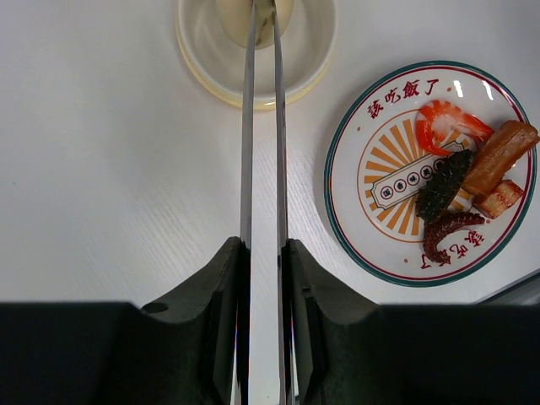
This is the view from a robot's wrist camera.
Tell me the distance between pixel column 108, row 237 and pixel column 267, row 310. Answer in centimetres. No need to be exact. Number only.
16

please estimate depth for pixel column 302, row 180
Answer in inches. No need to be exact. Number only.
12

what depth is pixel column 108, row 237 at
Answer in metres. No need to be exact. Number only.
0.28

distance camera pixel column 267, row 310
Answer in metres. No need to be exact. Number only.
0.31

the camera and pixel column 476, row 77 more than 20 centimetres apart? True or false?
True

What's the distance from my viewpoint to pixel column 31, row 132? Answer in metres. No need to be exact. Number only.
0.26

